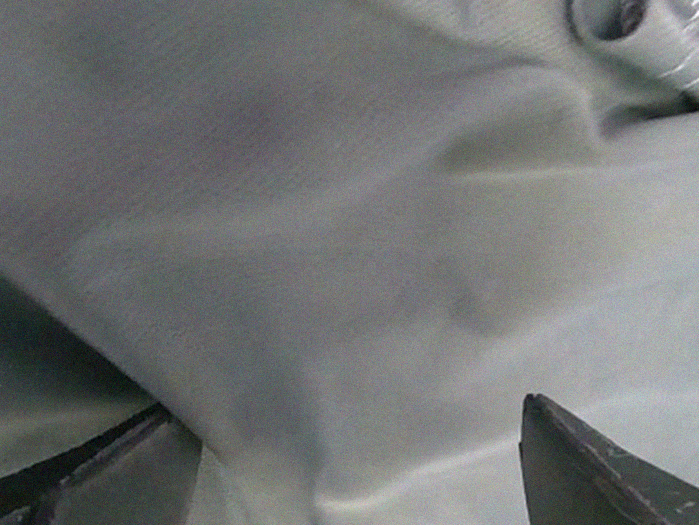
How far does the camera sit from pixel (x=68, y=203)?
11.6 centimeters.
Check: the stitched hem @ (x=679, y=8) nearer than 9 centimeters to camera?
No.
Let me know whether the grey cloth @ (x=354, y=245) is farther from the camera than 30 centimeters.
No.
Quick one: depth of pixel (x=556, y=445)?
11.5 centimeters.
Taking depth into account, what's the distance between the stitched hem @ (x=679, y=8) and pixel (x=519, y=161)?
4.2 centimeters.
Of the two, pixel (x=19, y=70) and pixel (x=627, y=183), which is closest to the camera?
Pixel (x=19, y=70).
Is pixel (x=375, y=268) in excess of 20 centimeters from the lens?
No.
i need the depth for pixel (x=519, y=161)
14.7 centimeters.
